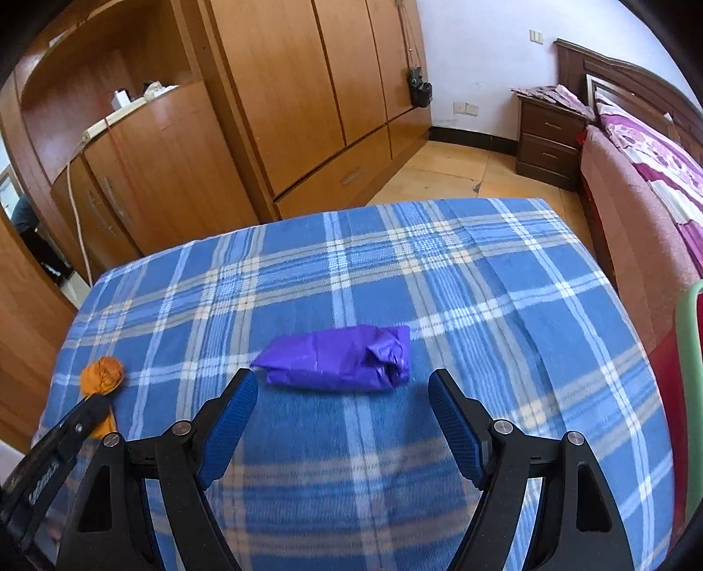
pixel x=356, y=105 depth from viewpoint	0.85 meters
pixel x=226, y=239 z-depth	0.24 meters
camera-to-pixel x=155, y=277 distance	0.22 meters
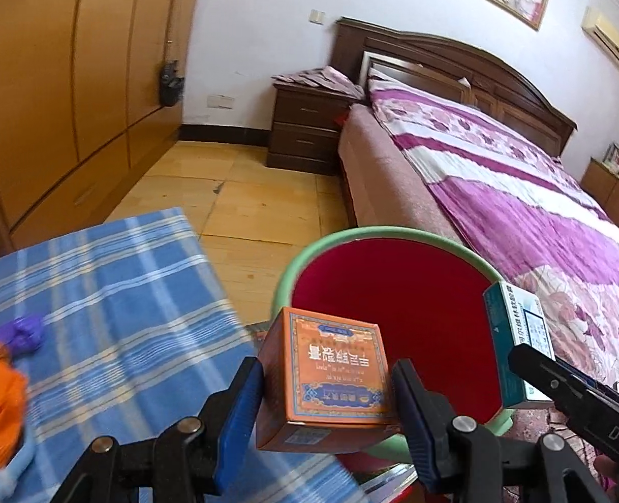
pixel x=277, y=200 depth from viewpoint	1.54 meters
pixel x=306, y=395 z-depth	0.09 meters
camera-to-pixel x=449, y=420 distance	0.07 meters
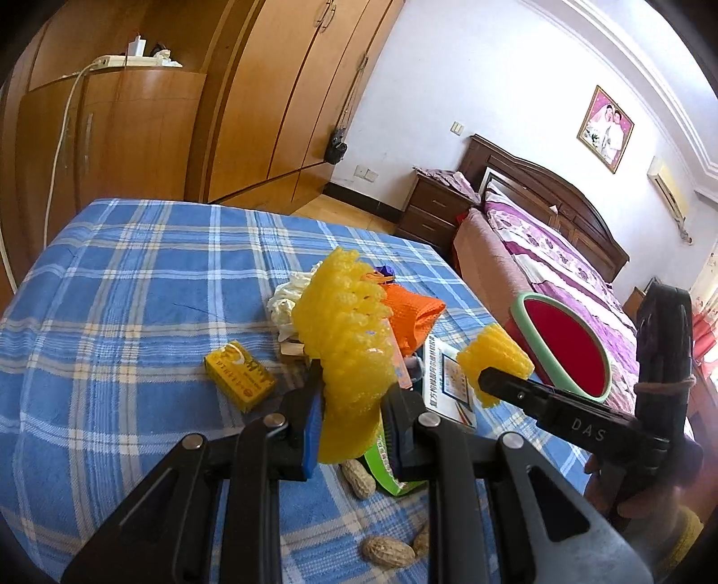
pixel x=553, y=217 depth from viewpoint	1.80 meters
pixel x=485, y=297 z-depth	1.10 meters
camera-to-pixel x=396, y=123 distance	1.81 meters
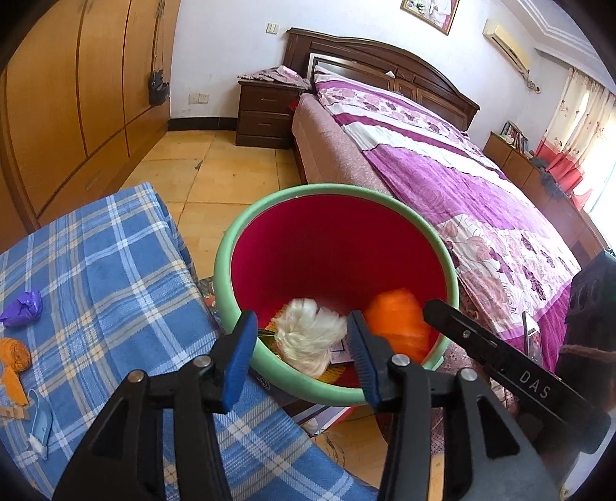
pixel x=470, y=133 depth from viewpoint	1.99 meters
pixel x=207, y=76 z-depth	1.38 meters
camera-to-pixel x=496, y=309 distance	0.30 meters
